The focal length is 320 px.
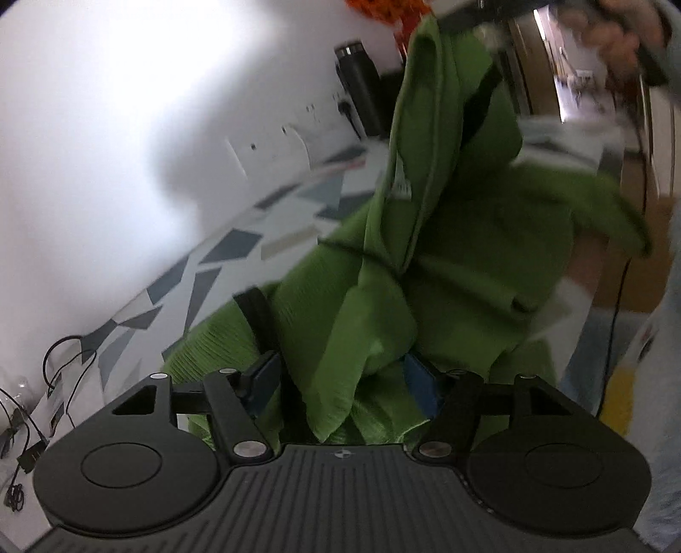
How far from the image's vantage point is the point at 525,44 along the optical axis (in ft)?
3.502

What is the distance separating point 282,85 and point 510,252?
0.603 metres

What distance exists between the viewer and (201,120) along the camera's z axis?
1.679 feet

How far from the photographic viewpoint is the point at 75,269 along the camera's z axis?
43.0 centimetres

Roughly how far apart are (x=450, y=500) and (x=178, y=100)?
0.660 m

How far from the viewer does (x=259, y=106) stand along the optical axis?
0.573 m

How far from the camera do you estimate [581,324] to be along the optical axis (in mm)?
157

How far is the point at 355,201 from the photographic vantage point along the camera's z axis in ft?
1.417

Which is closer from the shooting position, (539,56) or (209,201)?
(209,201)

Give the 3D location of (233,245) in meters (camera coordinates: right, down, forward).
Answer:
(-0.175, -0.059, 0.494)

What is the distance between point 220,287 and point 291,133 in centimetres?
41.2

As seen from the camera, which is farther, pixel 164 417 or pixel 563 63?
pixel 563 63

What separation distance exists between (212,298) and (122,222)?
0.289 m

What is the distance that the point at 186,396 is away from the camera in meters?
0.090

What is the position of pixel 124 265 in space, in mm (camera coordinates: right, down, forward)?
(-406, -30, 494)

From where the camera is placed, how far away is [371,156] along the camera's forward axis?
584 millimetres

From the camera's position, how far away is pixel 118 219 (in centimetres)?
46.7

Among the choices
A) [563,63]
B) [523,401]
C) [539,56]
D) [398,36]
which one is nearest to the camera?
[523,401]

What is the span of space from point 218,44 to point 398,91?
449mm

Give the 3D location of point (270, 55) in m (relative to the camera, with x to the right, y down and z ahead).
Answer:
(-0.152, -0.491, 0.546)

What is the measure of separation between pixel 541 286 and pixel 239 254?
15.31 inches

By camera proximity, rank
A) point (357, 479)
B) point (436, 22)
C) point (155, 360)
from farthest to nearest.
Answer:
point (155, 360), point (436, 22), point (357, 479)

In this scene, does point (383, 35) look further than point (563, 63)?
No
